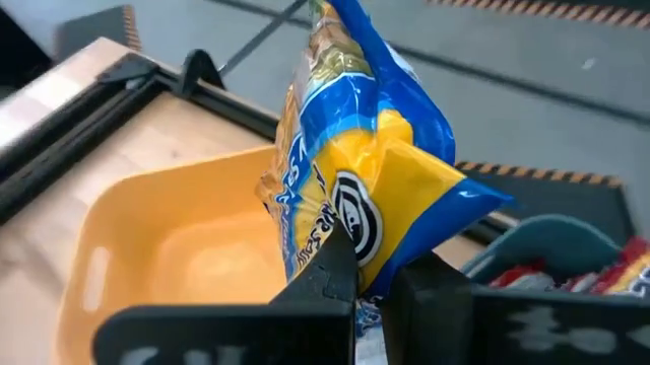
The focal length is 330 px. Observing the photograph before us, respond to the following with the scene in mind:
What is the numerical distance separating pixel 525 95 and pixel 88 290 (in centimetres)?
178.0

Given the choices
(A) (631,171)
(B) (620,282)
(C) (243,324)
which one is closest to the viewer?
(C) (243,324)

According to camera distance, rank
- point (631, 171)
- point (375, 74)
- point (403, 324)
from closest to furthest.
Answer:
point (403, 324), point (375, 74), point (631, 171)

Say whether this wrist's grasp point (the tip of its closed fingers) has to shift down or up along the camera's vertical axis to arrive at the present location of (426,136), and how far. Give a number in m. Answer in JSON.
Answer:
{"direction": "up", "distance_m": 0.031}

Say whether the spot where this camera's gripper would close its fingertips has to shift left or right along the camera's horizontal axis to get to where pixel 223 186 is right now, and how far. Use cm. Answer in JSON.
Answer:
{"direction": "left", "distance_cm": 10.0}

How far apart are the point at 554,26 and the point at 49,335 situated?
92.88 inches

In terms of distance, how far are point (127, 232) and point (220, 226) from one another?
0.078 metres

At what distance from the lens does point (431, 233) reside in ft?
0.248

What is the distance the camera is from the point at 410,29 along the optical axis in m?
1.875

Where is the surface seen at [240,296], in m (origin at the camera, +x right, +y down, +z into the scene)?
(-0.070, 0.096, 0.278)

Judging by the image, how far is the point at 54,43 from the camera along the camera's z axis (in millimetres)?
1982

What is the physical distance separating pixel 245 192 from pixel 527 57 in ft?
6.161

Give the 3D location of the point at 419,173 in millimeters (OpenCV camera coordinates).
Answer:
(22, -2, 75)

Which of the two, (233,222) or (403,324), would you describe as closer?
(403,324)

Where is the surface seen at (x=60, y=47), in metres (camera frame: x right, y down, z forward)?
(-1.589, -0.819, 1.965)

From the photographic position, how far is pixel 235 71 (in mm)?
1764

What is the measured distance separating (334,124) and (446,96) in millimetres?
1627

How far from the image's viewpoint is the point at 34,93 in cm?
45.2

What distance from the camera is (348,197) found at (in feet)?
0.297

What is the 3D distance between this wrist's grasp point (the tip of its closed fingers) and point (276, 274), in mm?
194

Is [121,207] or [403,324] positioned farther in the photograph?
[121,207]

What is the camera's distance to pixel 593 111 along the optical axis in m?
1.441

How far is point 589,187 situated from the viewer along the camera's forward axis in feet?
4.022

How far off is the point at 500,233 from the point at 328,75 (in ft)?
0.759

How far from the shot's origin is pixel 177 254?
1.000 feet

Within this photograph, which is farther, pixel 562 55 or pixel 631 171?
pixel 562 55

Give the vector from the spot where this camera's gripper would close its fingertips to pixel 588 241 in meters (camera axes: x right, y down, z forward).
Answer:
(0.153, 0.018, 0.092)
